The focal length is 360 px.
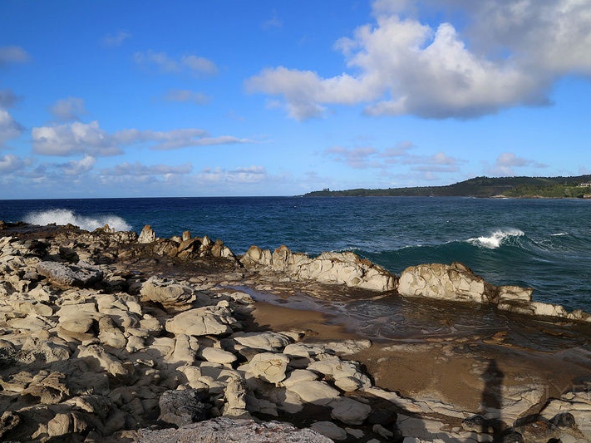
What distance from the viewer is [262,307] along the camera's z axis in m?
10.8

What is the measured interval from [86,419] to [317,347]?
444 cm

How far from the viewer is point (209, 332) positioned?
8032 mm

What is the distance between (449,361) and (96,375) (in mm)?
6245

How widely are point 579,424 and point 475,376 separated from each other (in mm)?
1739

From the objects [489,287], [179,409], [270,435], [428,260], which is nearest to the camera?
[270,435]

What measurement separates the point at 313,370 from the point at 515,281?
1248 centimetres

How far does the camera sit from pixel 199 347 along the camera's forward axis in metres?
7.22

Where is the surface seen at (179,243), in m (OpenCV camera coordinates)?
(-6.06, 1.15, 18.99)

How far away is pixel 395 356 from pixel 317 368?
1791 millimetres

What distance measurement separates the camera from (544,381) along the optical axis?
239 inches

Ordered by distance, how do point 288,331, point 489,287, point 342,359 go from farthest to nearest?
point 489,287
point 288,331
point 342,359

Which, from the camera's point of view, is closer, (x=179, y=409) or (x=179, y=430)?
(x=179, y=430)

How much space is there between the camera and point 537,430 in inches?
177

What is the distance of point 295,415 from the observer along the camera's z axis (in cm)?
526

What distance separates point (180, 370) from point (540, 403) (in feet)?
19.4

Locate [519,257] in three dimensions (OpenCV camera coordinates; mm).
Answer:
(13056, 2088, 20232)

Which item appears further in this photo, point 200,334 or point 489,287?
point 489,287

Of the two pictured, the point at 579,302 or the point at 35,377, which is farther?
the point at 579,302

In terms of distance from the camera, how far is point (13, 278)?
9.81 metres

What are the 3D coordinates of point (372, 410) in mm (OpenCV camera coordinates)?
(1156, 2815, 5268)

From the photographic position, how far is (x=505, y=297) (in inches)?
421

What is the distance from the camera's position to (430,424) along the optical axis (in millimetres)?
4978
